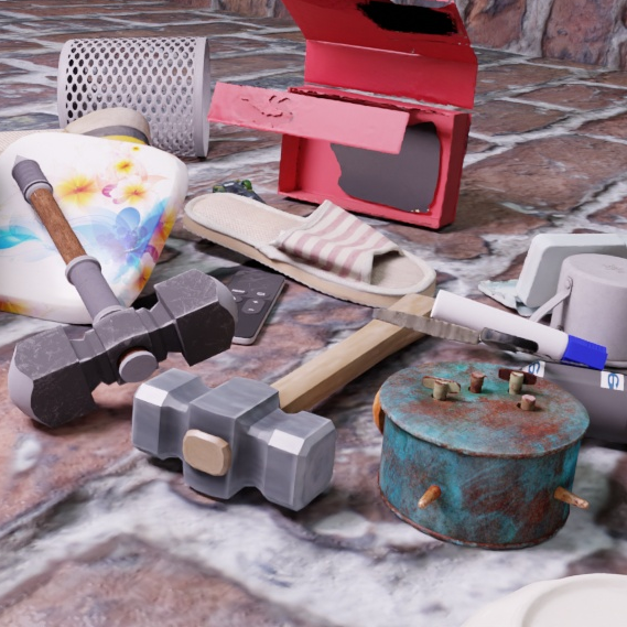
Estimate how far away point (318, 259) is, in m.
0.915
